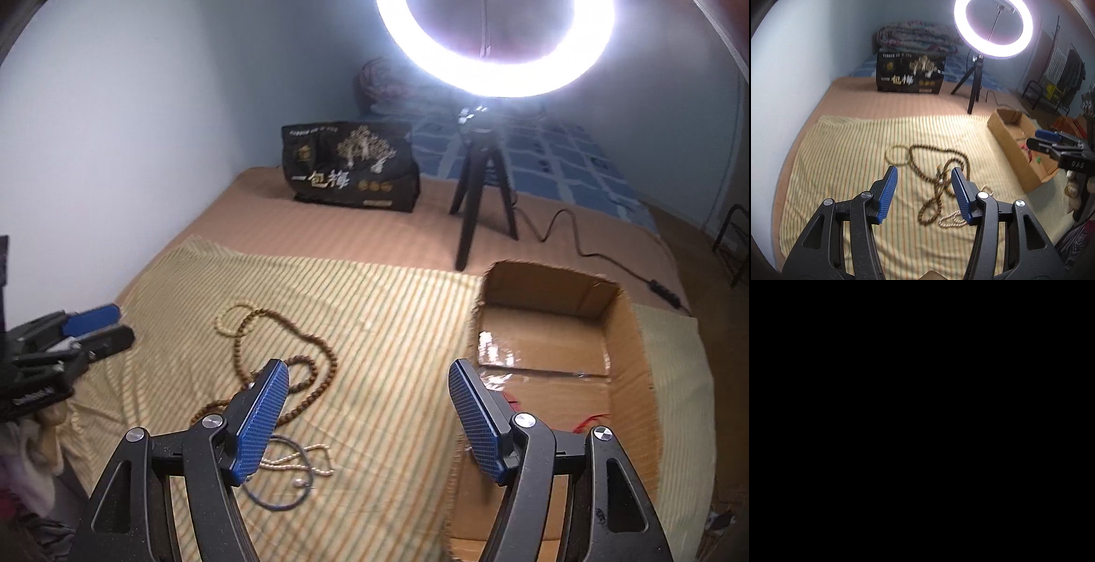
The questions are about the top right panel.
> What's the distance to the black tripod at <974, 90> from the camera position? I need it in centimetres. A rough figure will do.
The camera is 41 centimetres from the black tripod at <974, 90>.
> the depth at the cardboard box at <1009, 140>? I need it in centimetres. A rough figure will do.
The camera is 29 centimetres from the cardboard box at <1009, 140>.
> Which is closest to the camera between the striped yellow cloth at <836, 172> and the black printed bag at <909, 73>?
The striped yellow cloth, it seems.
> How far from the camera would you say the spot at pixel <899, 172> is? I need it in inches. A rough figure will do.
It's about 10 inches away.
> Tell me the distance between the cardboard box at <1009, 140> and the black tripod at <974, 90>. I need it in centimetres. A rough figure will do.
roughly 21 centimetres
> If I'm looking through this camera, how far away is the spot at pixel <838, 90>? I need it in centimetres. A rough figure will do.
I'd say 42 centimetres.
